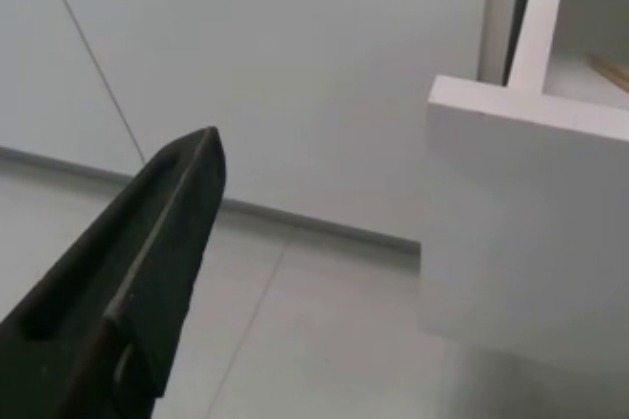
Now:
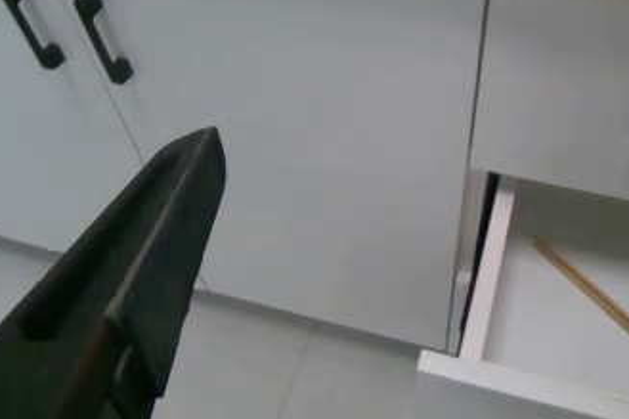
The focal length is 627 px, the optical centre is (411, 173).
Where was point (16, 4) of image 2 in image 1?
out of view
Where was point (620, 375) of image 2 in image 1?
out of view
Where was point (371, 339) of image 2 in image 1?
[365, 247]
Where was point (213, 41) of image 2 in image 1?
out of view
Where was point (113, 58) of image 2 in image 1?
out of view
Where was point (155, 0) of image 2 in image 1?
out of view
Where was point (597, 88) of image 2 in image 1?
out of view
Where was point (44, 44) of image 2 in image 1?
out of view
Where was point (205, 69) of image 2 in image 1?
out of view
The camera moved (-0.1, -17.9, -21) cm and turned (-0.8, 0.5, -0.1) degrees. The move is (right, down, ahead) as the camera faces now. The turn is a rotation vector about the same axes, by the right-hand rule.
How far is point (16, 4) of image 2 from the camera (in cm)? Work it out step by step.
In image 1: out of view, so can't triangulate
Estimated depth ≈ 52.7 cm
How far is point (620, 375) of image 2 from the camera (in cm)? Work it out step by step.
In image 1: out of view, so can't triangulate
Estimated depth ≈ 61.6 cm
